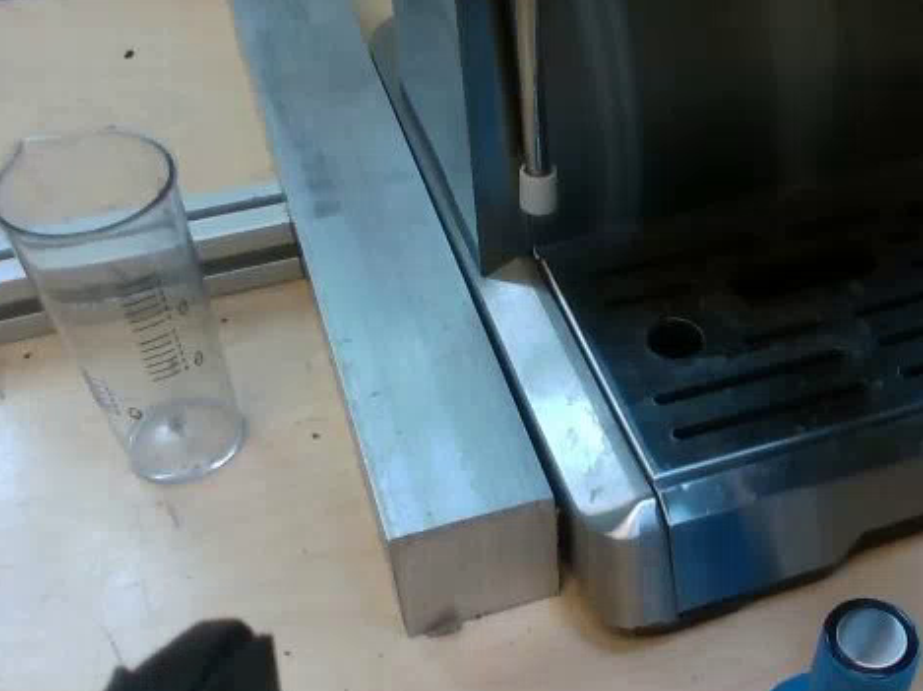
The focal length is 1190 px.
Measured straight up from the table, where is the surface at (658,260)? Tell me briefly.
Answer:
Relative to the table, the height of the surface at (658,260) is 0.057 m.
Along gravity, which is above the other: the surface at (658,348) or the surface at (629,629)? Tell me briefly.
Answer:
Of the surface at (658,348) and the surface at (629,629), the surface at (658,348) is higher.
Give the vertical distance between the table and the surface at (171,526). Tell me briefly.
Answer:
Measured up from the table, the surface at (171,526) is at 0.000 m.
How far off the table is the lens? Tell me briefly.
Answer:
The camera is 0.329 m above the table.
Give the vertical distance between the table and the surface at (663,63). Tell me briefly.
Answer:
Relative to the table, the height of the surface at (663,63) is 0.121 m.
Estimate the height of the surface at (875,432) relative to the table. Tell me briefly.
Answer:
Relative to the table, the height of the surface at (875,432) is 0.054 m.
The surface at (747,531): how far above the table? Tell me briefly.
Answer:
Relative to the table, the height of the surface at (747,531) is 0.042 m.
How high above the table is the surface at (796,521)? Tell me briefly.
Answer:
Relative to the table, the height of the surface at (796,521) is 0.040 m.
